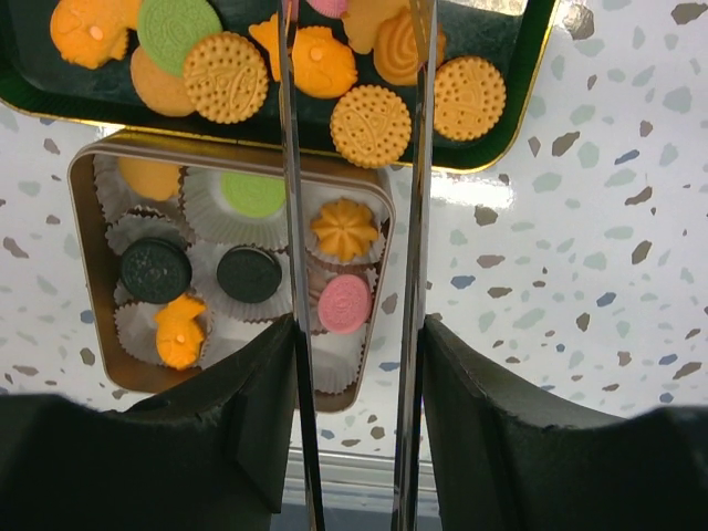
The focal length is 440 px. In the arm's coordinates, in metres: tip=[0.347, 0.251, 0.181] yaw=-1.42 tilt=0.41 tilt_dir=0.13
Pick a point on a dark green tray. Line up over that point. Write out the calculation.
Dark green tray: at (42, 85)
Where the gripper would land: (359, 191)
Offset right in the picture: about -0.192 m
Offset up in the picture: about 0.066 m
Picture right, in the arm's axes = (cos(yaw), sin(yaw)) = (cos(-1.42), sin(-1.42)) = (0.150, -0.989)
Picture up, in the arm's axes = (-sin(yaw), cos(yaw)) = (0.989, 0.150)
Move = offset right * picture right + offset up * picture up = -0.192 * (0.150, -0.989) + 0.066 * (0.989, 0.150) = (0.036, 0.200) m
Goal = tip + move = (0.347, 0.251) + (0.036, 0.200) = (0.383, 0.451) m
Distance to move = sqrt(0.036^2 + 0.200^2) = 0.203 m
Lined up before moving (within 0.02 m)? 0.203 >= 0.02, so no
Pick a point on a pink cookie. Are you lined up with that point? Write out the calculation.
Pink cookie: at (345, 299)
Where the gripper would land: (359, 191)
Offset right in the picture: about -0.009 m
Offset up in the picture: about -0.074 m
Picture right, in the arm's axes = (cos(yaw), sin(yaw)) = (cos(-1.42), sin(-1.42)) = (0.150, -0.989)
Picture up, in the arm's axes = (-sin(yaw), cos(yaw)) = (0.989, 0.150)
Move = offset right * picture right + offset up * picture up = -0.009 * (0.150, -0.989) + (-0.074) * (0.989, 0.150) = (-0.075, -0.002) m
Goal = tip + move = (0.347, 0.251) + (-0.075, -0.002) = (0.272, 0.249) m
Distance to move = sqrt((-0.075)^2 + (-0.002)^2) = 0.075 m
Lined up (within 0.02 m)? 0.075 >= 0.02, so no
